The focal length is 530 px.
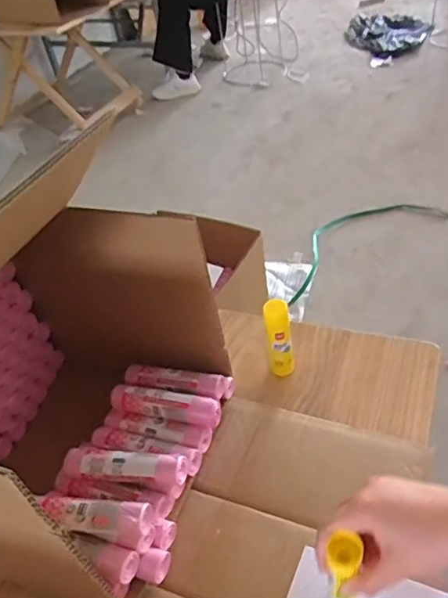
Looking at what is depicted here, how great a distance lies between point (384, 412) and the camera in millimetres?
616

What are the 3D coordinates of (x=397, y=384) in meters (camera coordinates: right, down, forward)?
(0.219, 0.109, 0.644)

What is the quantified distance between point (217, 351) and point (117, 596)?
283 mm

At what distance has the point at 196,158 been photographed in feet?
7.513

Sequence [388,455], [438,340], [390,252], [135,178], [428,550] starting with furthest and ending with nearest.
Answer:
[135,178]
[390,252]
[438,340]
[388,455]
[428,550]

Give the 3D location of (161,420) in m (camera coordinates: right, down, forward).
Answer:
(-0.069, 0.138, 0.595)

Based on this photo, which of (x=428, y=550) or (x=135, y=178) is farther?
(x=135, y=178)

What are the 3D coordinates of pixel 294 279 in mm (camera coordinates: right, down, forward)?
(223, -57, 1648)

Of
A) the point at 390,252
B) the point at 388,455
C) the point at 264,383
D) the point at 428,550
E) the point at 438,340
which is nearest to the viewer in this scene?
the point at 428,550

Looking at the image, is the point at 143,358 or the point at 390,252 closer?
the point at 143,358

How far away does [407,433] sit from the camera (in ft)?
1.928

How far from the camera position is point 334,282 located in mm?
1525

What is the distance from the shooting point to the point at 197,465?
21.97 inches

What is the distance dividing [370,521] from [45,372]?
48.4cm

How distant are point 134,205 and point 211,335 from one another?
1473 mm

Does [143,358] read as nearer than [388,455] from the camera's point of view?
No

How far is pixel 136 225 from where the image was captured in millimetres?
554

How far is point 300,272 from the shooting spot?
165.5 cm

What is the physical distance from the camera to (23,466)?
0.728m

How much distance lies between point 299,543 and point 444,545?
18.3 cm

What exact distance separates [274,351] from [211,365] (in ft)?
0.270

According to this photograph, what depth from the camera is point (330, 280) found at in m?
1.527

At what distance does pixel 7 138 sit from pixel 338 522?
2592 millimetres
